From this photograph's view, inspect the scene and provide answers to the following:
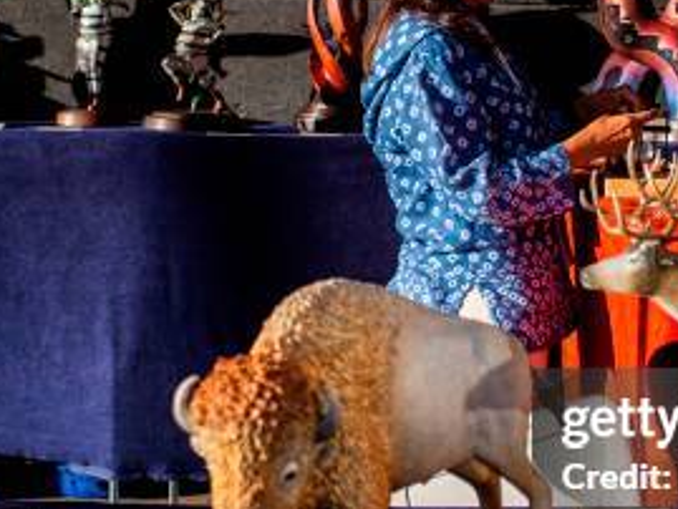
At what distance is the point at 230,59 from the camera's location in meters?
4.09

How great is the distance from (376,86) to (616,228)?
0.46m

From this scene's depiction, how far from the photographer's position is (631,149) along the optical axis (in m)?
1.52

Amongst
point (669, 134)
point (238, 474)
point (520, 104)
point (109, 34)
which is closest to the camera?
point (238, 474)

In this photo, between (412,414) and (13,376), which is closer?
(412,414)

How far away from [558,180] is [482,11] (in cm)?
29

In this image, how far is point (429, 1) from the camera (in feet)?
5.64

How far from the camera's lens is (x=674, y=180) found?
142 centimetres

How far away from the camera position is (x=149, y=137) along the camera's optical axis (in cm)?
278

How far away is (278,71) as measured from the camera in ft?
13.4

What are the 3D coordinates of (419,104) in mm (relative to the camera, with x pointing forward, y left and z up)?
(1678, -107, 198)

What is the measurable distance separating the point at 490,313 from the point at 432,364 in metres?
0.74

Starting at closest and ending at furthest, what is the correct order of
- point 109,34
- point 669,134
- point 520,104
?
point 520,104 < point 669,134 < point 109,34

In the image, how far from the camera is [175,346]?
2.86m

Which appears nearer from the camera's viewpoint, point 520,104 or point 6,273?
point 520,104

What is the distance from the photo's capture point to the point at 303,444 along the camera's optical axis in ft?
2.97

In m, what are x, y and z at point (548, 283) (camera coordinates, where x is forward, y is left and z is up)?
(1.84, -0.30, -0.04)

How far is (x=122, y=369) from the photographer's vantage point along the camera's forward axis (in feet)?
9.37

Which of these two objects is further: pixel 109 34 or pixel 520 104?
pixel 109 34

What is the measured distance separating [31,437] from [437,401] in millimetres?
2111

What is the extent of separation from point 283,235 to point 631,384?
103 centimetres

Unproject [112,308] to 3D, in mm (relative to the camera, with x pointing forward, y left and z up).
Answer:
(2843, 503, -121)

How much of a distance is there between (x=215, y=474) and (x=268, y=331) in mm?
133
